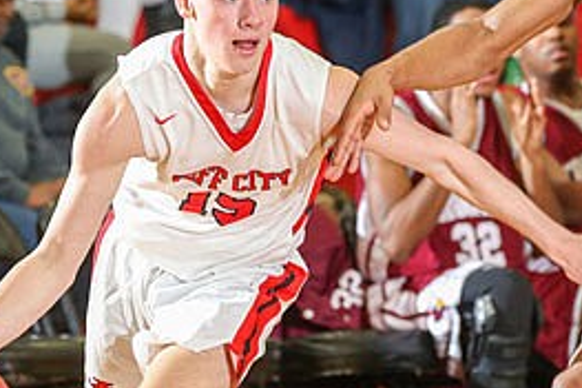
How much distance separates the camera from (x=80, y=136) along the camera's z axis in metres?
7.32

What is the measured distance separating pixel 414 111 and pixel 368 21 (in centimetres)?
327

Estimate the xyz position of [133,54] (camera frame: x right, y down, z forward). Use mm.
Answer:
(-330, -293, 7559)

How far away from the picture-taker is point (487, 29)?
25.5ft

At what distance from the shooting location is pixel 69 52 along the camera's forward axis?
13056 millimetres

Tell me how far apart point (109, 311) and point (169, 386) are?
61 cm

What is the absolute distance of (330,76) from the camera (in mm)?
7618

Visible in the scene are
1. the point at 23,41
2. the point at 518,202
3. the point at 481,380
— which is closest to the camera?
the point at 518,202

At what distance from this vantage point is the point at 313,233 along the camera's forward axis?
36.5 feet

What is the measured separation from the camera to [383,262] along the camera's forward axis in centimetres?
1096

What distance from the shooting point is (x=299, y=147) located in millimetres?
7551

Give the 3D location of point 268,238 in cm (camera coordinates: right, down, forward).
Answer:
(-5, 9, 763)

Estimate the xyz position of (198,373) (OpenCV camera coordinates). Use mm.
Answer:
(-186, 359, 7203)

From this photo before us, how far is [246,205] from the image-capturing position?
7.54 meters

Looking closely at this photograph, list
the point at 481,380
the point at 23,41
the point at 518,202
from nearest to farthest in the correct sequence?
1. the point at 518,202
2. the point at 481,380
3. the point at 23,41

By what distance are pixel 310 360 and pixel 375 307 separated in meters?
0.65

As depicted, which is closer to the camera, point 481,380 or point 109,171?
point 109,171

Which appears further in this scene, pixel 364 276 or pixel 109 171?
pixel 364 276

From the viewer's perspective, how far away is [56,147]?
41.0ft

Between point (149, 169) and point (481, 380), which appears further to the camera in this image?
point (481, 380)

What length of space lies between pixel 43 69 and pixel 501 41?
5.48 meters

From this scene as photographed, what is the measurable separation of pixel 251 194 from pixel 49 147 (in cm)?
481

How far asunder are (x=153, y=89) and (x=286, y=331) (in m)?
3.83
